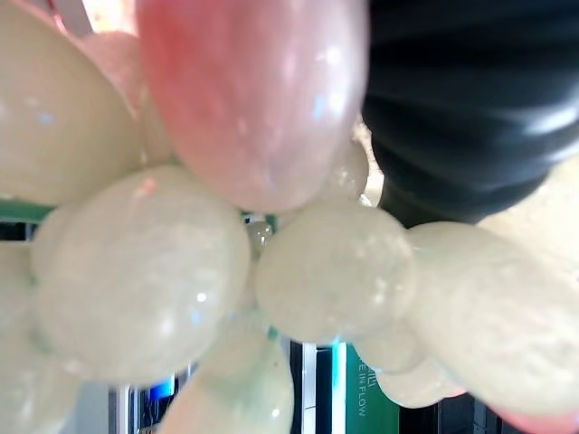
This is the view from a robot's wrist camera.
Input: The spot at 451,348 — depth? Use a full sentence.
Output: From the look of it, the spot at 451,348 is 0.062 m from the camera.
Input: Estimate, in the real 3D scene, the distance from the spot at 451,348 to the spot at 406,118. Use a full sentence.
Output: A string stretched from the spot at 451,348 to the spot at 406,118 would measure 0.049 m.
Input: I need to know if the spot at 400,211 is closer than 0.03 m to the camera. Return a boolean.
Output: False
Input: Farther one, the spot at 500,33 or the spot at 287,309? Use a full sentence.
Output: For the spot at 500,33 versus the spot at 287,309, the deeper object is the spot at 287,309.
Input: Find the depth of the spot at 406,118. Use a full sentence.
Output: Relative to the camera, the spot at 406,118 sits at a depth of 0.054 m.
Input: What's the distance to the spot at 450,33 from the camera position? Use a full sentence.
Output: The spot at 450,33 lies at roughly 0.042 m from the camera.
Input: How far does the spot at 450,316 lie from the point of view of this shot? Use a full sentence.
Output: Looking through the camera, the spot at 450,316 is about 0.061 m away.
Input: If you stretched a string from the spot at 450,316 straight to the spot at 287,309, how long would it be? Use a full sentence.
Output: The real-world distance between the spot at 450,316 and the spot at 287,309 is approximately 0.035 m.
